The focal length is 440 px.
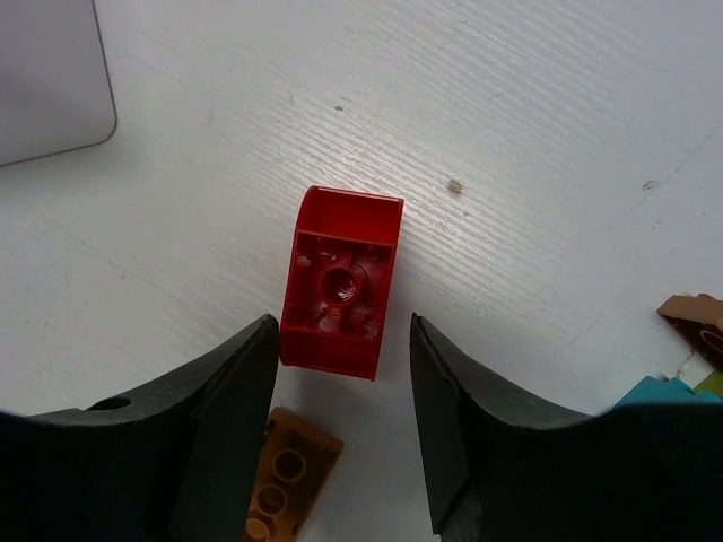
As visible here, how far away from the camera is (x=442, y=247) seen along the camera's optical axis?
17.5cm

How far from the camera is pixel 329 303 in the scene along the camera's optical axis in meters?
0.137

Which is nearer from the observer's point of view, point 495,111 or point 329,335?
point 329,335

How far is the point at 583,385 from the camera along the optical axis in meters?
0.174

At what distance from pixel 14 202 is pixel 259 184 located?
0.107 m

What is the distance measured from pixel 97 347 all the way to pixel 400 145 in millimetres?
152

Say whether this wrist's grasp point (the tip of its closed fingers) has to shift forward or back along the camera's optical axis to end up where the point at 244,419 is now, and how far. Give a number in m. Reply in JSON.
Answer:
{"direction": "back", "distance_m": 0.043}

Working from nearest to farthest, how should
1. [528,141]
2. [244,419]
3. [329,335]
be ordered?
[244,419], [329,335], [528,141]

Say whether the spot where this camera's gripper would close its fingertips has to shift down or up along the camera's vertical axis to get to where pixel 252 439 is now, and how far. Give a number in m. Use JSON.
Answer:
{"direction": "down", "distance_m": 0.026}

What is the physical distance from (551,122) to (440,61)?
0.050 metres

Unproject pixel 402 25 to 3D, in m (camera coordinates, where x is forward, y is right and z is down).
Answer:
(0.172, 0.016, -0.099)

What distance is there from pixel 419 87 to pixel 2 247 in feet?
0.617

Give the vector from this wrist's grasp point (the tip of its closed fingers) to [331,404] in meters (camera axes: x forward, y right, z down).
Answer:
(0.031, -0.006, 0.035)

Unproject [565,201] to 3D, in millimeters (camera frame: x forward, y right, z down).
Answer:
(171, 79, -30)

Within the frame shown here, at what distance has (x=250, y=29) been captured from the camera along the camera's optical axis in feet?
0.579

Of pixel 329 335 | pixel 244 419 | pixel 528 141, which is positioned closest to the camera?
pixel 244 419

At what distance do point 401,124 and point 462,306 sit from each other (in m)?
0.076

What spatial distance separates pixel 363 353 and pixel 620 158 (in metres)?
0.125

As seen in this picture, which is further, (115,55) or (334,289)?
(115,55)

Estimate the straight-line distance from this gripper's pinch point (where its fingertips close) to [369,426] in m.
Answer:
0.055

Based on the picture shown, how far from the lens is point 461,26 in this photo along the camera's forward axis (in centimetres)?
17.1

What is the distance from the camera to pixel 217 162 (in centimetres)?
18.0

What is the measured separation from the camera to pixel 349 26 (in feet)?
0.570

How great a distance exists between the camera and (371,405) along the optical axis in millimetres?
180

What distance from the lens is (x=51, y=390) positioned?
189 mm

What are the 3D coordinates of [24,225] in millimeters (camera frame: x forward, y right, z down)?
(187, -144, -22)

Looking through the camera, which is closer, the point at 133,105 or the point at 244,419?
the point at 244,419
